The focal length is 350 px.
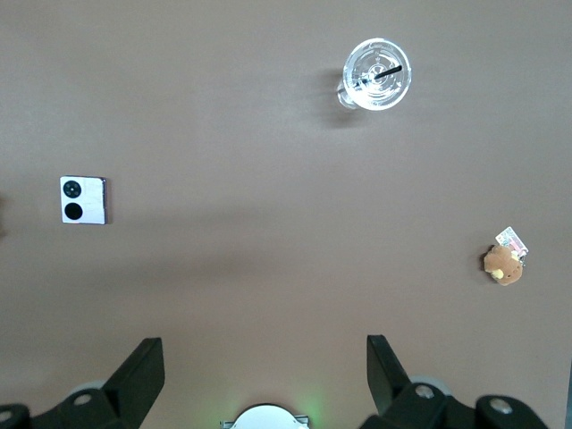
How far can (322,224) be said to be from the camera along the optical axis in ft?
2.180

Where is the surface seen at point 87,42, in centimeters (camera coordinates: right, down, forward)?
(-34.5, -29.8, 58.8)

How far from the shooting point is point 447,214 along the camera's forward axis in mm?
672

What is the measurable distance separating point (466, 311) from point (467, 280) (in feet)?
0.225

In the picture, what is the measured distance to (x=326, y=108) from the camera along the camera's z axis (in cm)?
62.7

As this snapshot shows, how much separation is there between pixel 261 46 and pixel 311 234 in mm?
351

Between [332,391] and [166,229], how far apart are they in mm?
482

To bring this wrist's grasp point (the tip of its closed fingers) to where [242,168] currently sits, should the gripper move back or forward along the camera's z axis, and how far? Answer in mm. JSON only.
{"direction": "forward", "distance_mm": 475}

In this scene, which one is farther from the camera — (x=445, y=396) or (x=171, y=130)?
(x=171, y=130)

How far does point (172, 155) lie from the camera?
24.75 inches

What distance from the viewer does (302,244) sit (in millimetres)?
669

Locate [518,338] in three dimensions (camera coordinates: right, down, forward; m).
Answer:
(0.491, 0.261, 0.730)

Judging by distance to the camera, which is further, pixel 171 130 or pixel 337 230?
pixel 337 230

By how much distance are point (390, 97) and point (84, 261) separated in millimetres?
614

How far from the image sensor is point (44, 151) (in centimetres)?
61.6

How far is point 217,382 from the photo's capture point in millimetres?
713

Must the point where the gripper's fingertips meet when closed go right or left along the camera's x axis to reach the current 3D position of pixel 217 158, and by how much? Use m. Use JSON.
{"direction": "left", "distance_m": 0.118}

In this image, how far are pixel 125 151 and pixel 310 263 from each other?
401mm

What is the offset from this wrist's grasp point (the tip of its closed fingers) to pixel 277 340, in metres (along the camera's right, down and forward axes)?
(-0.011, 0.195, 0.539)

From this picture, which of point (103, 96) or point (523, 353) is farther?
point (523, 353)

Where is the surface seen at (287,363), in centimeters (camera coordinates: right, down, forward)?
(-0.2, 30.5, 71.3)

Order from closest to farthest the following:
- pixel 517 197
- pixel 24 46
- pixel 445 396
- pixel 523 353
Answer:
pixel 445 396
pixel 24 46
pixel 517 197
pixel 523 353

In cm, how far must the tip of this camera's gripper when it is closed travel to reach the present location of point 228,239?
50.8

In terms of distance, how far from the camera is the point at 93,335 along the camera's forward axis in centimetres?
68.2

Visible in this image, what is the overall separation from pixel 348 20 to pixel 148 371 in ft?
2.097

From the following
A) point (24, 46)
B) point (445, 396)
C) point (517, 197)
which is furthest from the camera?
point (517, 197)

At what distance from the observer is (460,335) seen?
0.721 m
